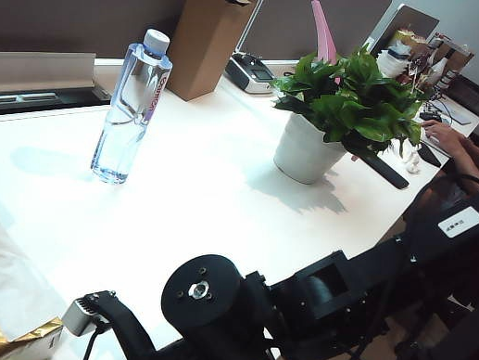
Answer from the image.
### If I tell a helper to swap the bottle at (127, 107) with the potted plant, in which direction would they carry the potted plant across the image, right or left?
left

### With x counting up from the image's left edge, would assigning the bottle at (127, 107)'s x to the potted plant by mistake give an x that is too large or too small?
too small

